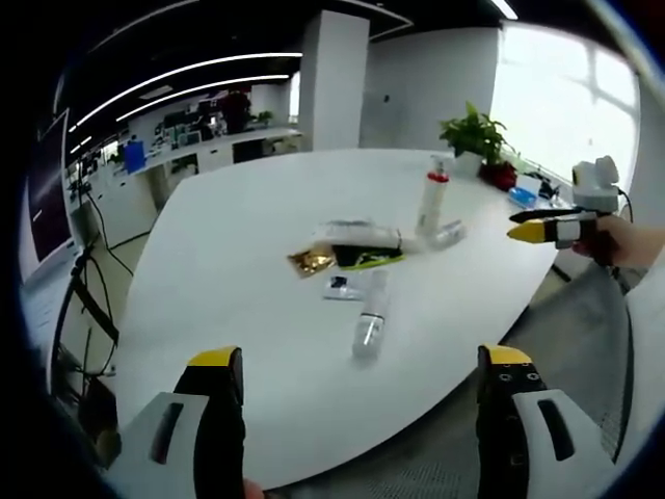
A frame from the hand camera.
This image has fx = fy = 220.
What distance separates the pump bottle at (432, 198) from the camera in millimeters? Tell me briefly.
Answer: The pump bottle at (432, 198) is at a depth of 398mm.
Please report the distance between the lens and the white table at (229, 250). I need it in millimeters. Answer in a sentence.
Answer: The range from the camera to the white table at (229, 250) is 369mm.
I'm trying to tell which is farther from the camera, the small sachet at (341, 287) or the short bottle at (449, 233). Answer in a sentence.
Answer: Out of the small sachet at (341, 287) and the short bottle at (449, 233), the one further from the camera is the short bottle.
What's the distance between the pump bottle at (432, 198) and the black-and-green packet at (366, 256) in millimeters? Answer in a sentence.
Answer: From the pump bottle at (432, 198) to the black-and-green packet at (366, 256) it is 176mm.
